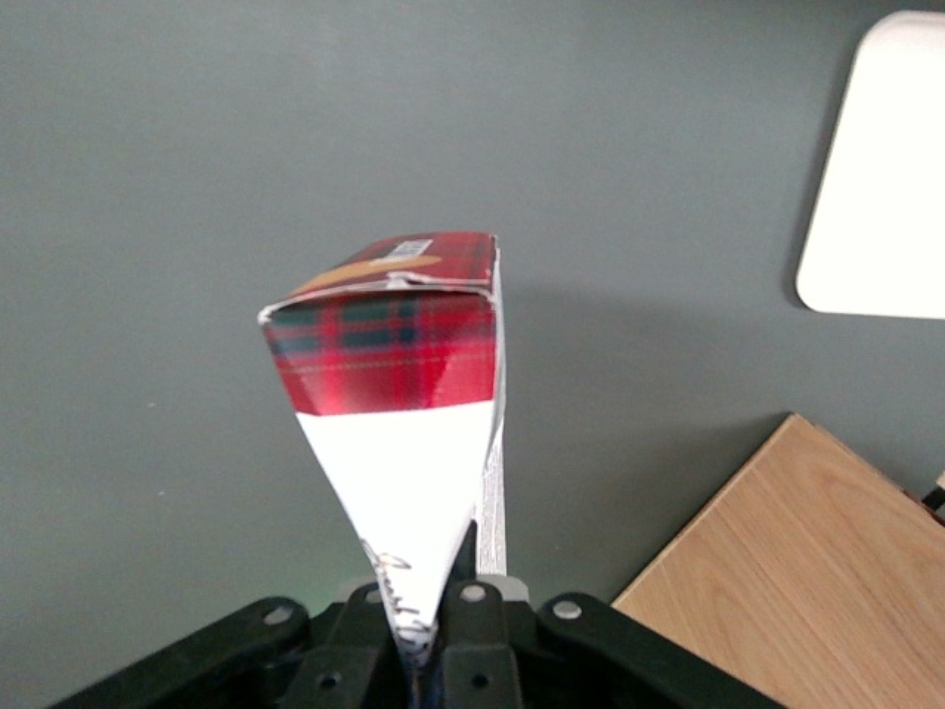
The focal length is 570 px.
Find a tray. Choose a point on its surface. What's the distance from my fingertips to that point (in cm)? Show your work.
Where the fingertips would meet: at (434, 545), depth ≈ 16.3 cm
Tray: at (879, 177), depth ≈ 54.0 cm
Forward = object depth - fingertip depth = 54.0 - 16.3 = 37.7 cm
Right of the fingertips ≈ 39.4 cm
Down from the fingertips ≈ -22.7 cm
Total distance = √(forward² + right² + down²) = √(37.7² + 39.4² + (-22.7)²) = 59.1 cm
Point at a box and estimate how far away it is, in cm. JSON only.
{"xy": [396, 443], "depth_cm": 9.7}
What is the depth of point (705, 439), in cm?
64.6
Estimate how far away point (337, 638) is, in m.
0.10
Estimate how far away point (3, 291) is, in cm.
56.4
